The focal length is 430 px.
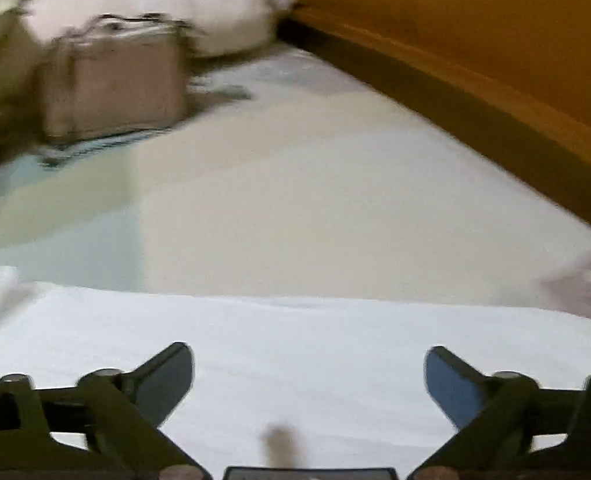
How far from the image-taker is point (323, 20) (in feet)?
2.083

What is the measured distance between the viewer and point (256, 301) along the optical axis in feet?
0.865

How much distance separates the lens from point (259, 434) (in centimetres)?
19.3

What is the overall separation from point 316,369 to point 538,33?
1.062ft

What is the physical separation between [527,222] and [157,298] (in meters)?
0.274

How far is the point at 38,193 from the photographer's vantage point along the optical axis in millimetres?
412

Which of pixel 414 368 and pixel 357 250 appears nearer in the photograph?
pixel 414 368

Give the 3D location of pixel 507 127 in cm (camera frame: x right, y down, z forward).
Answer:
(18.9, -10.2, 34.7)

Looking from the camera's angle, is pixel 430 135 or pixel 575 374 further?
pixel 430 135

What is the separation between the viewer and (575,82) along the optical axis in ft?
0.914

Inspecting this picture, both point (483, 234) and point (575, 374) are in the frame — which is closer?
point (575, 374)

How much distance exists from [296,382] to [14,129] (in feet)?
2.026

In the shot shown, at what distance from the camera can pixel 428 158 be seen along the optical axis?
0.385 m

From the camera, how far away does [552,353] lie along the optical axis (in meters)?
0.204

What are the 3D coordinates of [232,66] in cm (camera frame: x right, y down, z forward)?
(-10.5, -28.4, 66.9)

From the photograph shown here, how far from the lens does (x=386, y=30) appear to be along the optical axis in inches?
20.27

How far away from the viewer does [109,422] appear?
2.74 inches

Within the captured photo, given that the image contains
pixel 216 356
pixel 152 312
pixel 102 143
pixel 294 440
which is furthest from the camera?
pixel 102 143

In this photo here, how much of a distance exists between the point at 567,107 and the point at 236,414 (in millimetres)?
330

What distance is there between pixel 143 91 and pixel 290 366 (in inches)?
15.60

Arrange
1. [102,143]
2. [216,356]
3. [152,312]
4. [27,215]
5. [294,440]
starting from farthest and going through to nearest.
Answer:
[102,143], [27,215], [152,312], [216,356], [294,440]

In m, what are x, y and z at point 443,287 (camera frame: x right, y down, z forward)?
(0.091, 0.029, 0.257)

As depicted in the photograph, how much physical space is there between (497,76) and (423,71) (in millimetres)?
94
